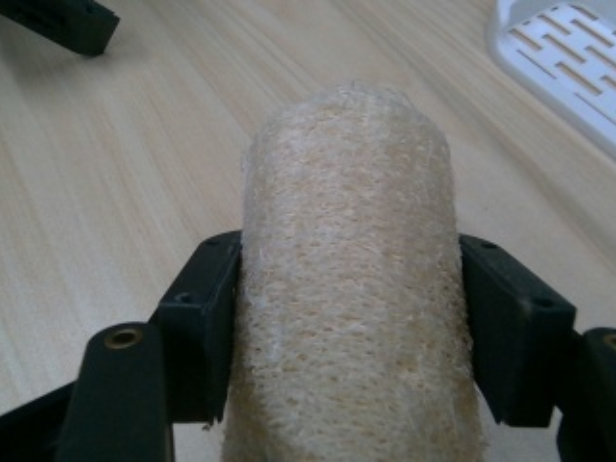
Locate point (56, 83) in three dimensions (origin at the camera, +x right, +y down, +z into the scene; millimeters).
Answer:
(-112, -65, 183)

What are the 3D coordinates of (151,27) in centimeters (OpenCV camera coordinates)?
(-7.5, -9.8, 19.9)

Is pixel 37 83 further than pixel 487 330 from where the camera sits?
Yes

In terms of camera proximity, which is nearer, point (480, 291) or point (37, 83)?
point (480, 291)

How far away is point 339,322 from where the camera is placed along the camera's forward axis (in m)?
0.060

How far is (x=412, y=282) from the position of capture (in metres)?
0.064

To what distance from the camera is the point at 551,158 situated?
6.23 inches

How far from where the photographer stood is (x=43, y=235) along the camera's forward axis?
0.147 meters

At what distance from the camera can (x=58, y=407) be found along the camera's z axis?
60mm

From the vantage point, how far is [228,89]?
178mm

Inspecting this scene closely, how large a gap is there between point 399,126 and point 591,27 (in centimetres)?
17.9

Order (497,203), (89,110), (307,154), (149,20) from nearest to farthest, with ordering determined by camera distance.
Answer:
(307,154) < (497,203) < (89,110) < (149,20)

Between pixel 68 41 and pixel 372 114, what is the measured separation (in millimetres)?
168

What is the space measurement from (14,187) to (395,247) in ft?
0.515

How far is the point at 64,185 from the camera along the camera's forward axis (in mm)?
157

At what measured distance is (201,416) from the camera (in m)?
0.067

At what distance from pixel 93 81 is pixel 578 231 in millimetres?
203

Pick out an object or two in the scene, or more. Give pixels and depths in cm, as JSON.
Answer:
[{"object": "tan loofah sponge", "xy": [349, 280], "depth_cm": 6.2}]
